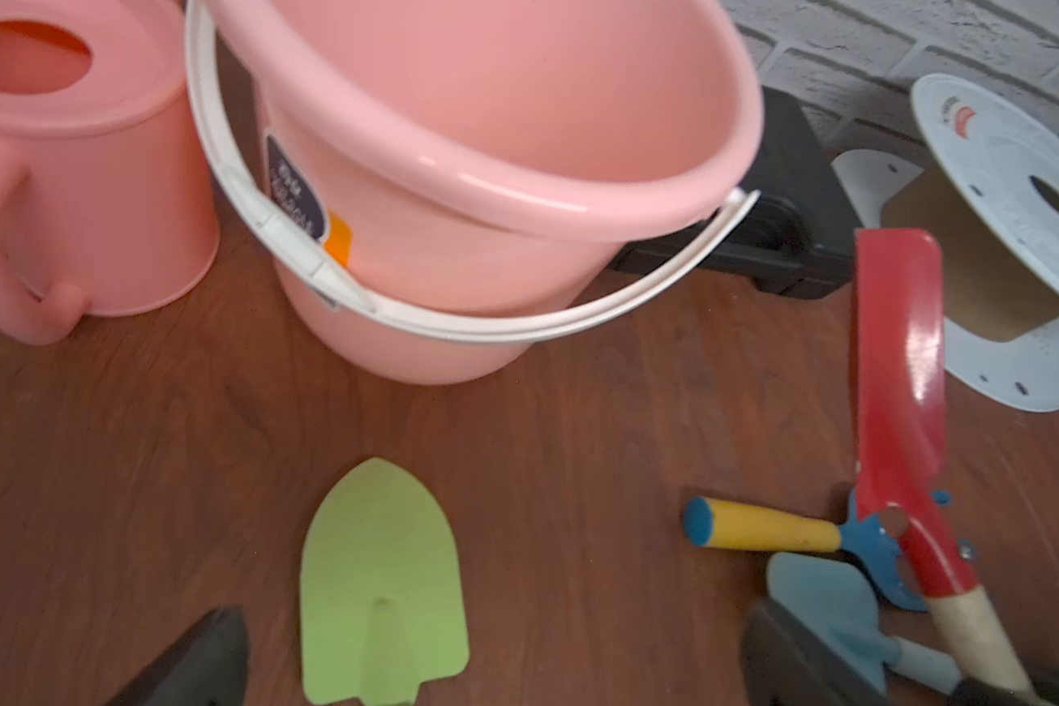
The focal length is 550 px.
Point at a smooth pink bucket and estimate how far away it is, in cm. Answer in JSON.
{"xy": [488, 267], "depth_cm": 18.7}
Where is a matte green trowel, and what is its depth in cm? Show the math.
Pixel: (379, 570)
Endpoints: (301, 623), (465, 619)
Span in pixels = sqrt((465 - 301)^2 + (623 - 619)^2) = 164 px
Physical span ≈ 7.3 cm
Distance from the camera = focal length * physical span / span in pixels = 550 * 7.3 / 164 = 24.5 cm
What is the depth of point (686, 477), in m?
0.337
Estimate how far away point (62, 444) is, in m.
0.241
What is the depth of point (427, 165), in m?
0.146
